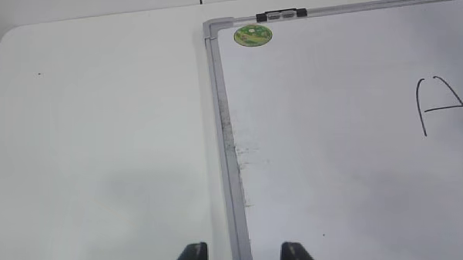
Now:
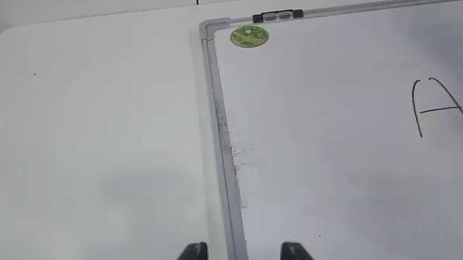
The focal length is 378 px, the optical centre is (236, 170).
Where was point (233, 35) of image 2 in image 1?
[236, 34]
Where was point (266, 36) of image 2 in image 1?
[270, 35]
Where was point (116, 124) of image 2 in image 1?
[120, 123]
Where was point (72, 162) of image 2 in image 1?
[77, 161]
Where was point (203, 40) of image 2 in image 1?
[207, 39]
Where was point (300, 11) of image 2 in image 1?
[304, 10]
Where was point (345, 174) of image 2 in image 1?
[349, 173]
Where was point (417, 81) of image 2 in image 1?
[422, 80]
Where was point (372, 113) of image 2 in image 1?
[376, 112]
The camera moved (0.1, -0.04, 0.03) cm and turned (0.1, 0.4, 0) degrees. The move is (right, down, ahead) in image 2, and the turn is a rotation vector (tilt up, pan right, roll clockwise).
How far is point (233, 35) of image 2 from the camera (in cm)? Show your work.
In image 1: (236, 34)
Lens distortion: small
Corrected for the turn = (236, 34) rotated by (-0.1, -0.4, 0) degrees = (233, 35)
Parallax in x = 233 − 233 = 0 px, too small to triangulate
Depth by eye ≈ 57.7 cm
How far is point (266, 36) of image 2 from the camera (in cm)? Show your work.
In image 1: (270, 35)
Lens distortion: small
Corrected for the turn = (270, 35) rotated by (-0.1, -0.4, 0) degrees = (267, 36)
Parallax in x = 267 − 266 = 1 px, too small to triangulate
Depth by eye ≈ 57.1 cm
